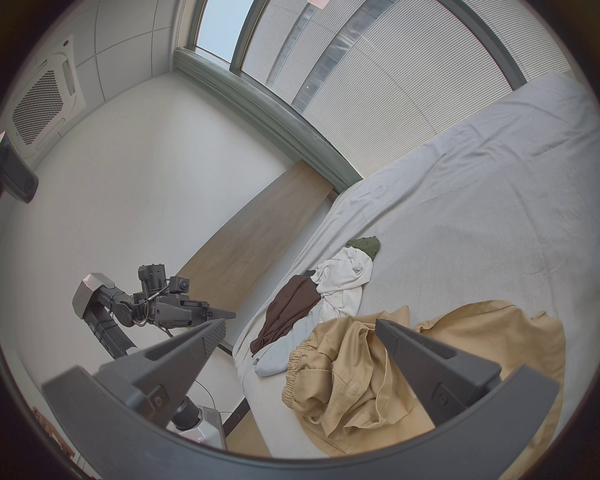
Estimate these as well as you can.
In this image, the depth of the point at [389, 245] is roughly 43.6 cm.
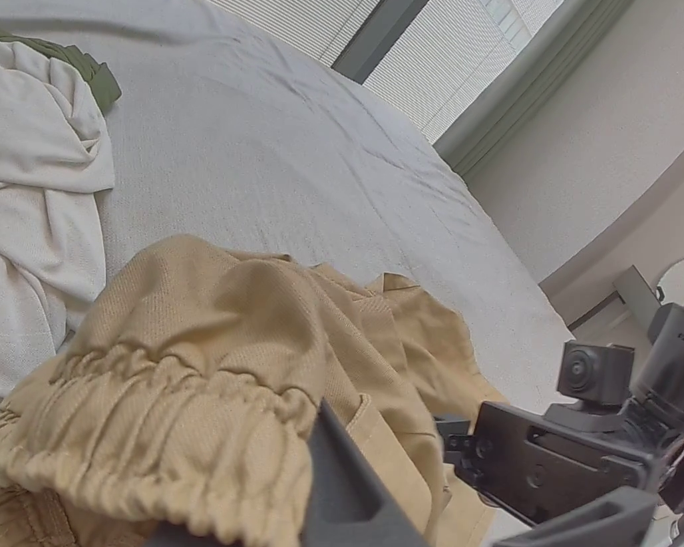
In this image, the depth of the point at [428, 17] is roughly 122.2 cm.
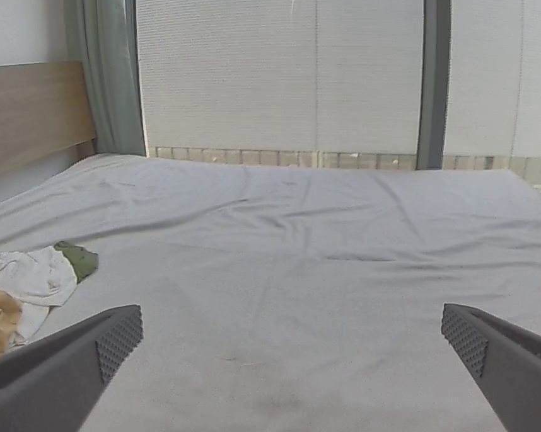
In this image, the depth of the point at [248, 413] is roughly 42.3 cm.
